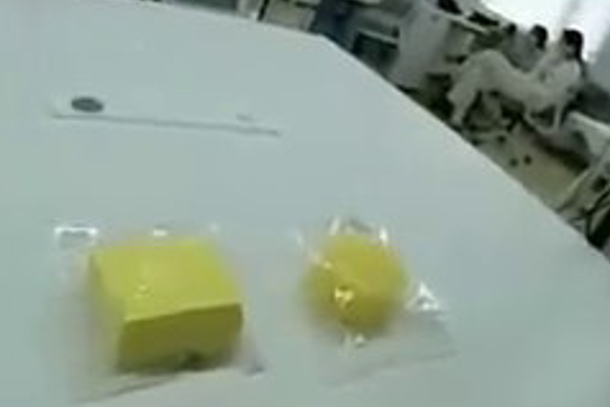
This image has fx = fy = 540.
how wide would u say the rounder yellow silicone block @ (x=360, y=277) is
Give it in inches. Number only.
3.1
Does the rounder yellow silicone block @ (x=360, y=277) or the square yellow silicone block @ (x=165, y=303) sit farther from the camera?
rounder yellow silicone block
